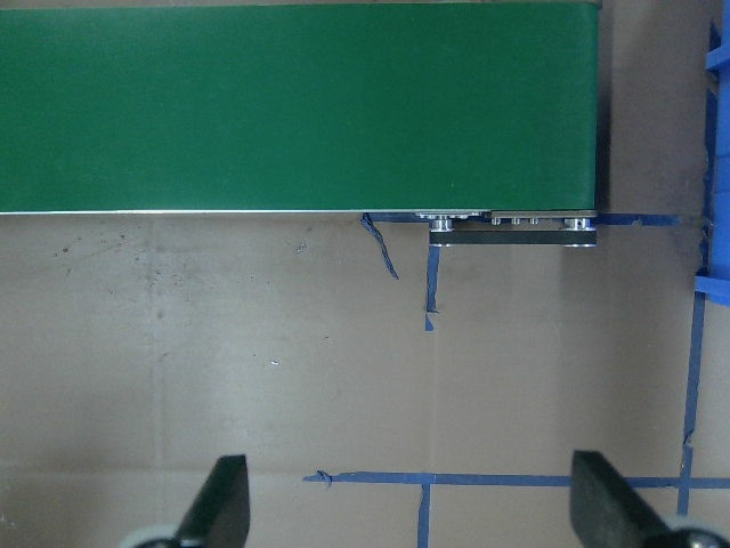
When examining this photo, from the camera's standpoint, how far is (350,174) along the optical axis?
39.7 cm

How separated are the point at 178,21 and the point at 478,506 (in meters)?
0.479

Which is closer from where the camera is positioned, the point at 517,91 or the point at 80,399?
the point at 517,91

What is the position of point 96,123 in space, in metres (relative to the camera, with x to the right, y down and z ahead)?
(-0.203, -0.113, 0.397)

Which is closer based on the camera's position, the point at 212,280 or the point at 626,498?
the point at 626,498

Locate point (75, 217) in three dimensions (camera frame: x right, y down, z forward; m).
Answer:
(-0.260, -0.051, 0.473)

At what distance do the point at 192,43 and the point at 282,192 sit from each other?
127 mm

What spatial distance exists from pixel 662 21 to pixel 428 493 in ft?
1.521

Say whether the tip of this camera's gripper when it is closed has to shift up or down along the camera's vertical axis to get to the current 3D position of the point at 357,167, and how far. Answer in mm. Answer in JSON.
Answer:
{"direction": "up", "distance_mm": 137}

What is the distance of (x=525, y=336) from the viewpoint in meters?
0.476

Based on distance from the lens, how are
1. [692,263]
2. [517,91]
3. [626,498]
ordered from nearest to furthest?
[626,498]
[517,91]
[692,263]

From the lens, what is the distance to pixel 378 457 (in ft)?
1.599

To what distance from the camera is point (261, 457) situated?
0.489m

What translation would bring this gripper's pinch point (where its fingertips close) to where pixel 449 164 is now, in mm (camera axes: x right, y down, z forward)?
(50, -139, 235)

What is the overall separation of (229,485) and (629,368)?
1.448ft

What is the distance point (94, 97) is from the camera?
1.298 feet

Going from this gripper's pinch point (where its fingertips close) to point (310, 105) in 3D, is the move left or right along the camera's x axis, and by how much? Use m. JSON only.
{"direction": "left", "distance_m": 0.054}

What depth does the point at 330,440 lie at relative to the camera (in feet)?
1.598

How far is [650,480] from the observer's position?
48.5cm

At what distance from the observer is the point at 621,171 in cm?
46.2

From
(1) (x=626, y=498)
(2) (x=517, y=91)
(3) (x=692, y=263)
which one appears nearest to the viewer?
(1) (x=626, y=498)

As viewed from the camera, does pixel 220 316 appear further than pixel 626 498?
Yes

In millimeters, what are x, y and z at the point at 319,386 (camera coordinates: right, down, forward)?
(-43, 102, 483)

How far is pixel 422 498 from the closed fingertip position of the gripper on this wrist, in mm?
364

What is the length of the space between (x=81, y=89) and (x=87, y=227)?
5.10 inches

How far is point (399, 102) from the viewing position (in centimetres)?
39.3

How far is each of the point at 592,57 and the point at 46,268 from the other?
0.489m
